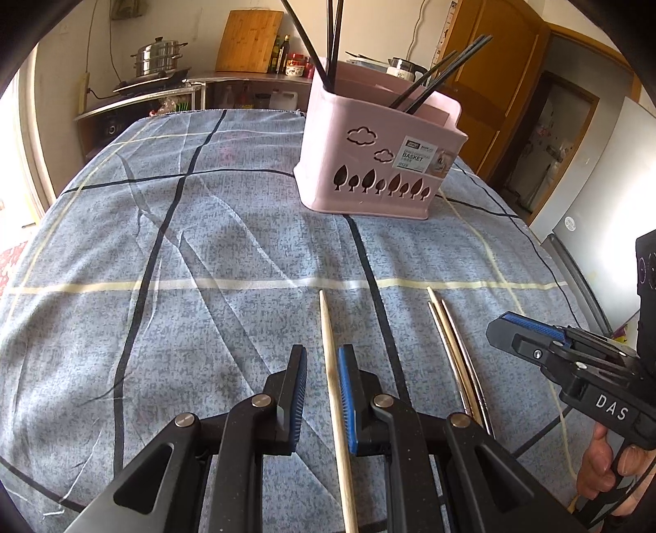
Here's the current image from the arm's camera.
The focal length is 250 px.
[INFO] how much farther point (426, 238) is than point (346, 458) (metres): 0.131
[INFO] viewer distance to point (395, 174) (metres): 0.213
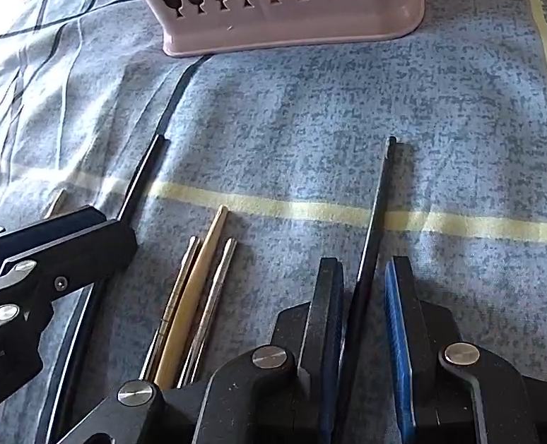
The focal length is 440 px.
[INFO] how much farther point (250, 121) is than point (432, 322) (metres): 0.086
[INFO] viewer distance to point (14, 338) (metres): 0.102
